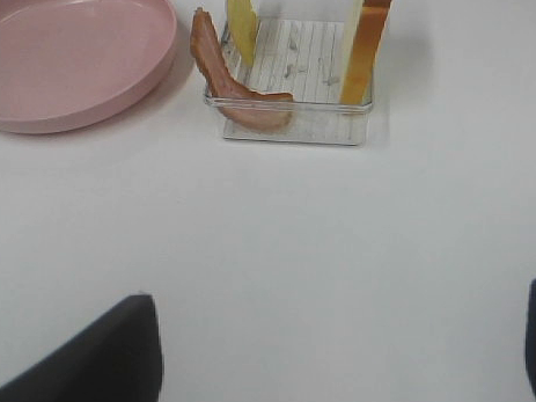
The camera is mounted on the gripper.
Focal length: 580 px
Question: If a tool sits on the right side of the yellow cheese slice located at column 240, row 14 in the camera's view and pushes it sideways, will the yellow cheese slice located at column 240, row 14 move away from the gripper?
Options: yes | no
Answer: yes

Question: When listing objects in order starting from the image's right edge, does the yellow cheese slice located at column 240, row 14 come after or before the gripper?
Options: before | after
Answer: after

